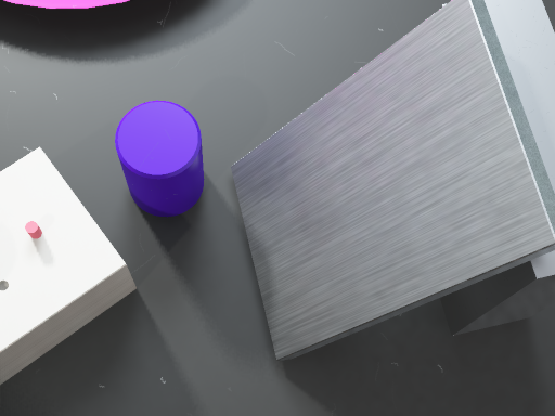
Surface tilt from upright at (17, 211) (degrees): 90 deg
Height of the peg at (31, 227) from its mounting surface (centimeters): 0.9 cm
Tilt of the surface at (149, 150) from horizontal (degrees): 0 deg
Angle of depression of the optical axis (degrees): 71 deg
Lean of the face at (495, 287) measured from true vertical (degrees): 0 deg
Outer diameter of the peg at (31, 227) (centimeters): 0.5 cm
